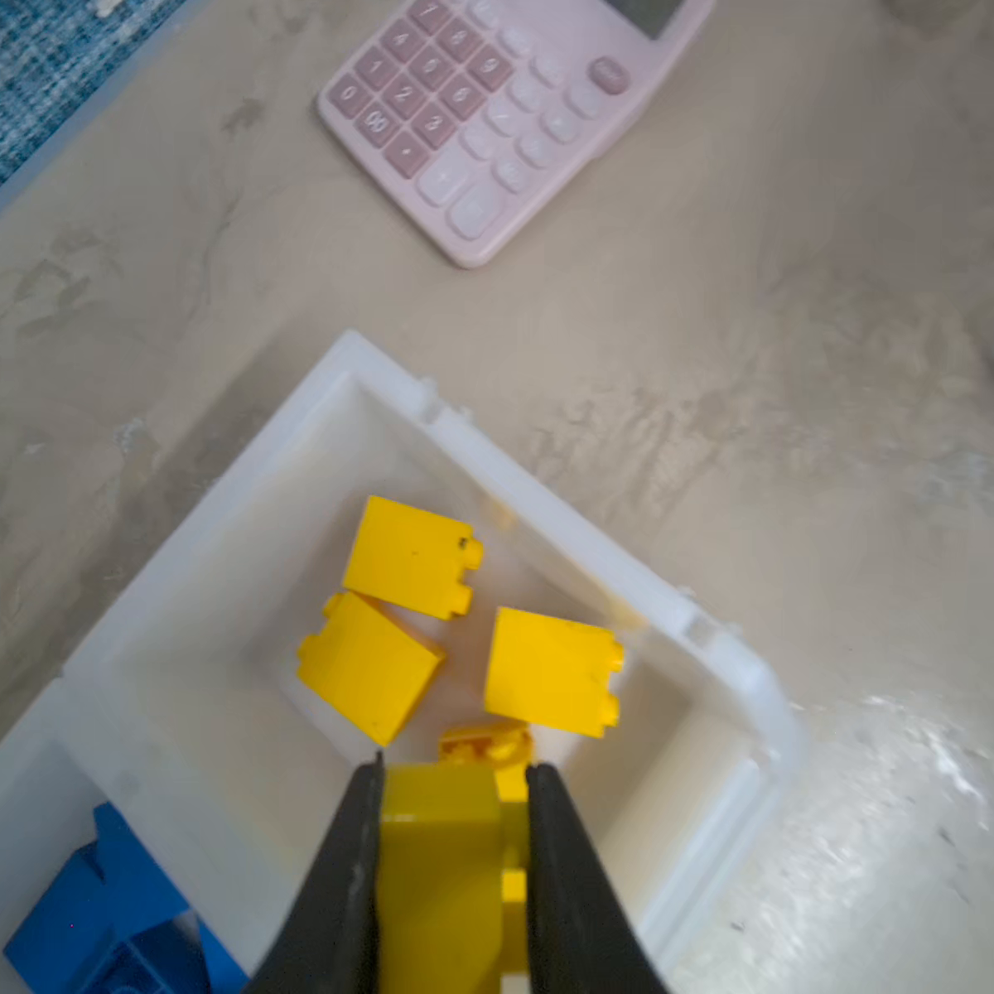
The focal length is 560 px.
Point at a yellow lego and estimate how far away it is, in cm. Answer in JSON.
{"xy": [417, 550], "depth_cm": 19.1}
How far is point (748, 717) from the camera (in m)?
0.15
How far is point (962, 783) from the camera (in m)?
0.19
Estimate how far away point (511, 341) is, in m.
0.24
